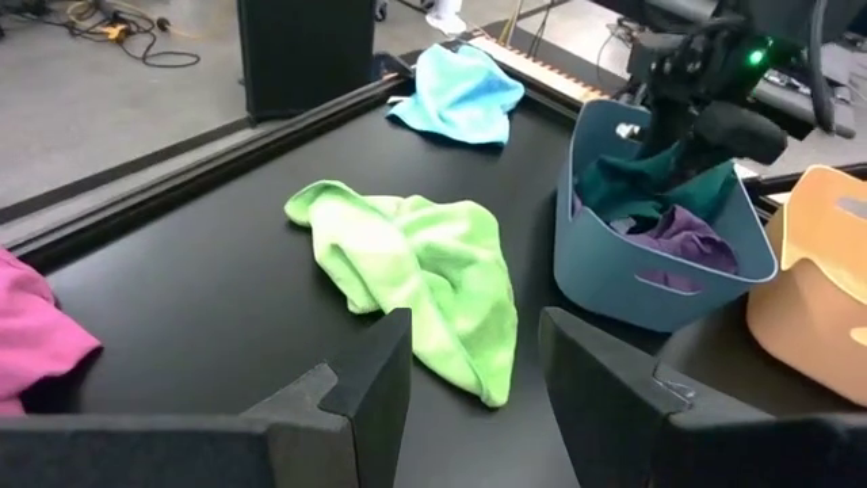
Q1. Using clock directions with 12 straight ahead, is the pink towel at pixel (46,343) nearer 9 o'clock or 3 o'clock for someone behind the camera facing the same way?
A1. 9 o'clock.

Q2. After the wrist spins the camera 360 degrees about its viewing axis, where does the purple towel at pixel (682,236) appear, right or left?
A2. Right.

